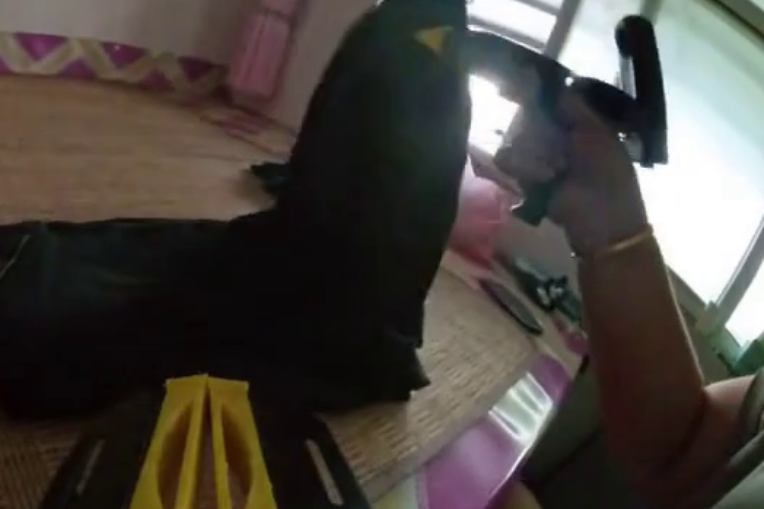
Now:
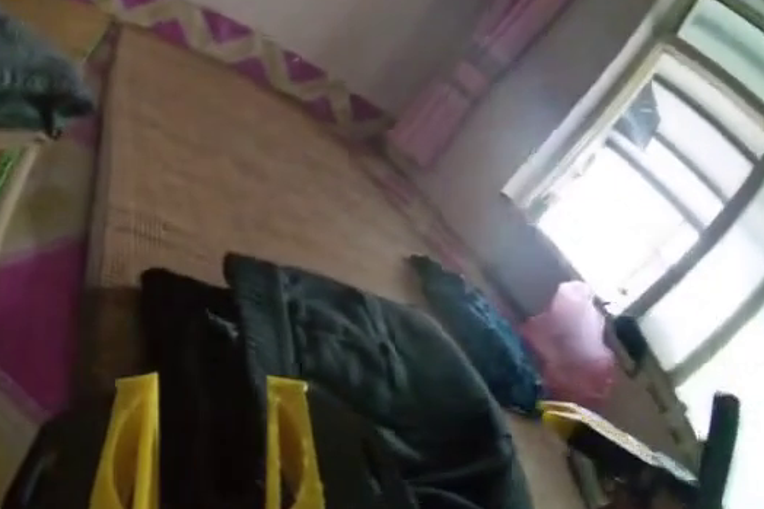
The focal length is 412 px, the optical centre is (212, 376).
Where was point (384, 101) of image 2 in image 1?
[211, 53]
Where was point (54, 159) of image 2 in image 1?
out of view
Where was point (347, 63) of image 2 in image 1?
[164, 32]
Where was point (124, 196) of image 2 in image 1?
out of view
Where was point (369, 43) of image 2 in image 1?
[177, 6]
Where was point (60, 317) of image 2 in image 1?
out of view
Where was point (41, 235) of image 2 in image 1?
out of view
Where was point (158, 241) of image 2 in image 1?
out of view
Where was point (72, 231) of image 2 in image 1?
out of view
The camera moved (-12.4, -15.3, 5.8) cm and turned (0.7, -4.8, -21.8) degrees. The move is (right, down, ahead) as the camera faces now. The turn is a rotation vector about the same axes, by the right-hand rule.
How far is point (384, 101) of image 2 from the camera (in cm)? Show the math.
In image 1: (211, 53)
Lens distortion: too large to triangulate
Depth by eye ≈ 202.3 cm
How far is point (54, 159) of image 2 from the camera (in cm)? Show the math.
In image 1: out of view, so can't triangulate
Depth by eye ≈ 48.4 cm
